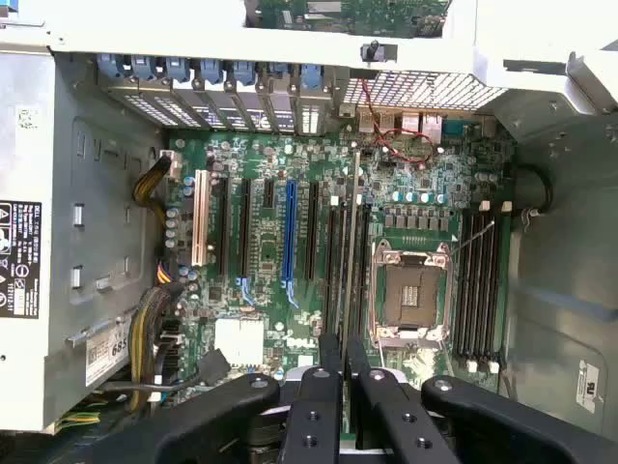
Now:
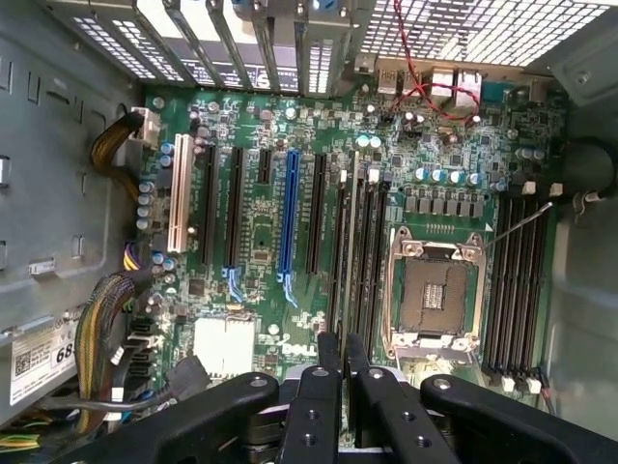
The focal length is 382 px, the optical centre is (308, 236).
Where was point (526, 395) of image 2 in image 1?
[490, 376]
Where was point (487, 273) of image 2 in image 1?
[454, 275]
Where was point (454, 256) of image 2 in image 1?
[426, 262]
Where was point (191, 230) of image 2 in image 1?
[210, 247]
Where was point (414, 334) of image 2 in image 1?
[395, 328]
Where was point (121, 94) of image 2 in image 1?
[151, 140]
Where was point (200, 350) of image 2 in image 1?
[220, 345]
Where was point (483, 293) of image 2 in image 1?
[451, 292]
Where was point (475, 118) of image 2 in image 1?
[439, 149]
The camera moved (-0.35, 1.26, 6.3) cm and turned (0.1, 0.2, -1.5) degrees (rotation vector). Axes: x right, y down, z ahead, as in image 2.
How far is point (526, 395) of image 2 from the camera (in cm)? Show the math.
In image 1: (490, 376)
Lens distortion: small
With the camera's turn undone = (490, 376) rotated by (-0.1, -0.2, 1.5) degrees = (485, 381)
Parallax in x = 485 - 526 = -41 px
Pixels from centre = 485 - 308 = 177 px
Depth = (focal length · move right - pixels from centre · move ahead) / parallax = (382 · (-0.35) - 177 · 6.3) / (-41) = (-133.7 - 1115.1) / (-41) = -1248.8 / (-41) = 30.5 cm
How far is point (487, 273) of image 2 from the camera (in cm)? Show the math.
In image 1: (454, 275)
Lens distortion: small
With the camera's turn undone = (454, 275) rotated by (-0.1, -0.2, 1.5) degrees = (451, 279)
Parallax in x = 451 - 487 = -36 px
Pixels from centre = 451 - 308 = 143 px
Depth = (focal length · move right - pixels from centre · move ahead) / parallax = (382 · (-0.35) - 143 · 6.3) / (-36) = (-133.7 - 900.9) / (-36) = -1034.6 / (-36) = 28.7 cm
